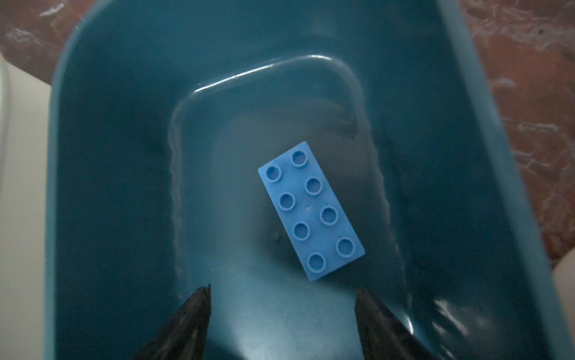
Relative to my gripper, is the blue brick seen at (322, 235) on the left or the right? right
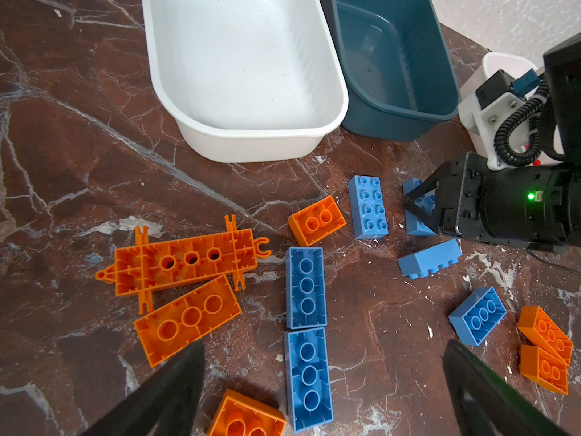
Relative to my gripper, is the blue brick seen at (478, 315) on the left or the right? right
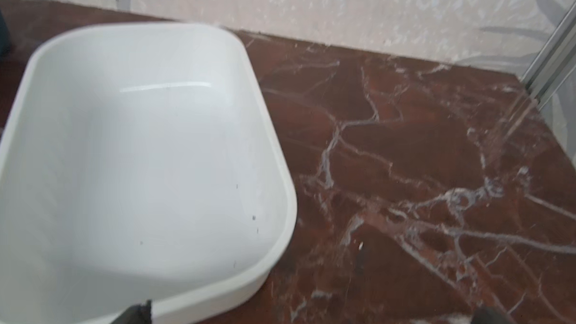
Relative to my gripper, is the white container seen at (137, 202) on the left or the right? left
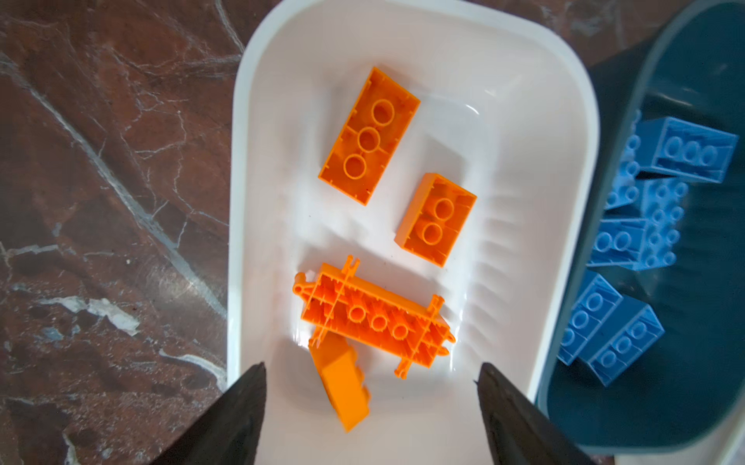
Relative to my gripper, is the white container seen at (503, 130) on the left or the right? right
